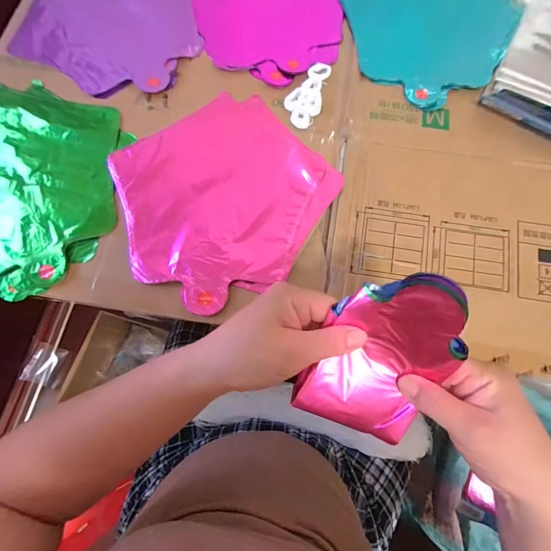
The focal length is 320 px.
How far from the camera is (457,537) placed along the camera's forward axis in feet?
1.418

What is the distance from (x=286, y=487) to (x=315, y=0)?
63.7 centimetres

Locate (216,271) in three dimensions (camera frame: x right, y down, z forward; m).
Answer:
(-0.061, -0.003, 0.338)

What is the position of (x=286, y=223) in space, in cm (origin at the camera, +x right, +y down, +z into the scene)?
(1.3, -5.6, 35.6)

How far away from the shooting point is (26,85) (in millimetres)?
457

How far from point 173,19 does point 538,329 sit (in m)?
0.603

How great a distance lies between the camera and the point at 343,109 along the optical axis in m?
0.401

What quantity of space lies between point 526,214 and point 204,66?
439 mm

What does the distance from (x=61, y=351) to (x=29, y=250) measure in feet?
2.840

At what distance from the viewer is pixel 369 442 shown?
46.2cm

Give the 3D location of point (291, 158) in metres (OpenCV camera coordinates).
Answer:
(0.020, -0.137, 0.380)

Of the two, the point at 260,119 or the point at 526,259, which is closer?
the point at 526,259

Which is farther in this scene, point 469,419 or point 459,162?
point 459,162

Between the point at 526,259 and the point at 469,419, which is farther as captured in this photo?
the point at 526,259

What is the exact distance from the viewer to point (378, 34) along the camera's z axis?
17.09 inches

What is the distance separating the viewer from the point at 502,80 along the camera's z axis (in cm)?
39.4

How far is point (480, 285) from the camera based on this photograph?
12.82 inches

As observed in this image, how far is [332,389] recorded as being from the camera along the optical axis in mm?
234

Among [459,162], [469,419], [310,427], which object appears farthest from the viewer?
[310,427]

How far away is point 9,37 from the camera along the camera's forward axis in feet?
1.555

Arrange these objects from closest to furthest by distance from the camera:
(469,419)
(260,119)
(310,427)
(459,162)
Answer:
(469,419) → (459,162) → (260,119) → (310,427)

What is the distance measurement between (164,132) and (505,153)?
1.339 ft

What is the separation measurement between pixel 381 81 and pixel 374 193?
165mm
